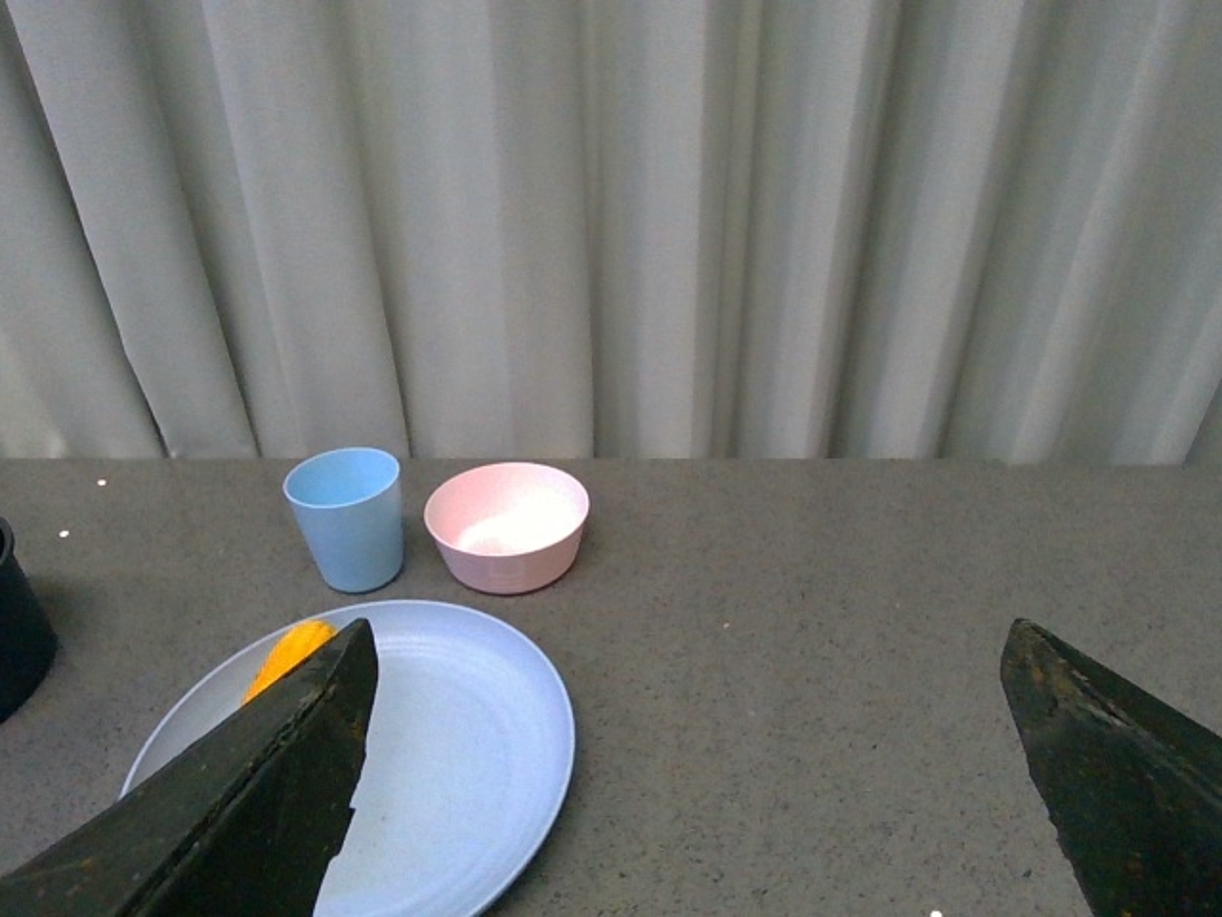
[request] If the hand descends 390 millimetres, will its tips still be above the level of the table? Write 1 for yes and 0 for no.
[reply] 0.
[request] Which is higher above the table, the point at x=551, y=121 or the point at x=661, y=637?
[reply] The point at x=551, y=121.
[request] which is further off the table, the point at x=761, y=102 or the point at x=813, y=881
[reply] The point at x=761, y=102.
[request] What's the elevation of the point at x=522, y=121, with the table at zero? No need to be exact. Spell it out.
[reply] Two hundred ninety-two millimetres.
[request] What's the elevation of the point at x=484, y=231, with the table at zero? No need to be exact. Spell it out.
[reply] Two hundred thirteen millimetres.
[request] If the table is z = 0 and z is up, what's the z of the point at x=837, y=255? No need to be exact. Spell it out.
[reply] One hundred eighty-eight millimetres.
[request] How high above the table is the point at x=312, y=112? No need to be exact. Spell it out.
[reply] Three hundred one millimetres.
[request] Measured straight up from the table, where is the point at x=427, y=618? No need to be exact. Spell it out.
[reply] Twenty-three millimetres.
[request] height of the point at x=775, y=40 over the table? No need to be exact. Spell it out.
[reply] Three hundred forty-three millimetres.
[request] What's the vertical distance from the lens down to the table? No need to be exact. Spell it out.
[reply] Three hundred forty-eight millimetres.
